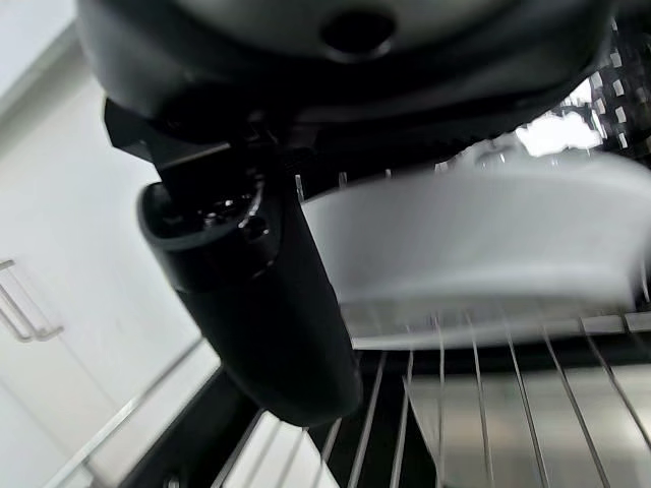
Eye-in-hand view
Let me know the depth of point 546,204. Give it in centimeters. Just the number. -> 17.0
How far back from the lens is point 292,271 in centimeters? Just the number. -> 6.8
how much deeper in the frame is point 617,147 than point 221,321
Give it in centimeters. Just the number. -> 9.1
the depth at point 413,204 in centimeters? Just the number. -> 16.3
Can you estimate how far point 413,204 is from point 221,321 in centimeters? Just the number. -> 12.6
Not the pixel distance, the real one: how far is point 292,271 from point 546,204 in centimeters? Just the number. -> 16.9
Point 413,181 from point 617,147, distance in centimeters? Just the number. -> 11.0
